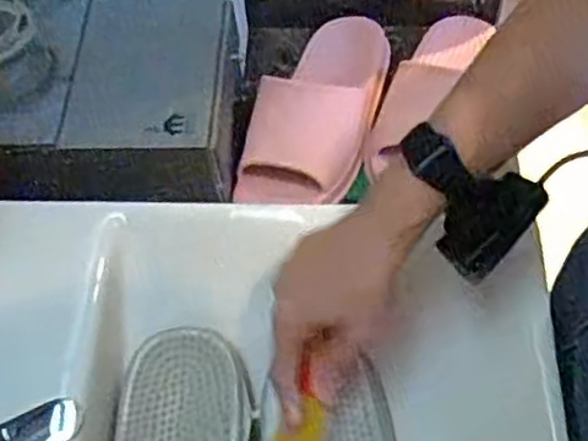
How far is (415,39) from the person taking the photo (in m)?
0.801

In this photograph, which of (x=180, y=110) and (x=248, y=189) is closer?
(x=180, y=110)

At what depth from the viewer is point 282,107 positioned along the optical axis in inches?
27.51

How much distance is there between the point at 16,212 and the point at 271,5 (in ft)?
1.155

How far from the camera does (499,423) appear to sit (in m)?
0.560

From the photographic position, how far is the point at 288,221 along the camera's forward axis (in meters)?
0.576

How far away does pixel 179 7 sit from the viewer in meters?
0.682

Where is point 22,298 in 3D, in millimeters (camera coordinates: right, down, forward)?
(-189, 54, 557)

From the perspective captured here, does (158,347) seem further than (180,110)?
No

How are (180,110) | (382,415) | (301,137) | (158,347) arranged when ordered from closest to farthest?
(382,415), (158,347), (180,110), (301,137)

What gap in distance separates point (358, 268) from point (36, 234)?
257 mm

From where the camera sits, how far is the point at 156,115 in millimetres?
619

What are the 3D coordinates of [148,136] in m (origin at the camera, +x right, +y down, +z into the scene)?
(-0.113, -0.066, 0.613)

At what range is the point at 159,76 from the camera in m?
0.639

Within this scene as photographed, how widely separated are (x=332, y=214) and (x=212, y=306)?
0.360ft

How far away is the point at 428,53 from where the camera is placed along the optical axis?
765 mm

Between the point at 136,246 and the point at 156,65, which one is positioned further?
the point at 156,65

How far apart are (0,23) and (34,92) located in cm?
5.9

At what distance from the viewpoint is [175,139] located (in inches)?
24.21

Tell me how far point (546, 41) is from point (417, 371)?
0.853 ft

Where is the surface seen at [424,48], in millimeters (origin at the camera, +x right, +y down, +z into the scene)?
(129, -170, 766)

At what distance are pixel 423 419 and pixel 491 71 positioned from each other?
0.869 feet

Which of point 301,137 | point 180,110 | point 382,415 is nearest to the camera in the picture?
point 382,415
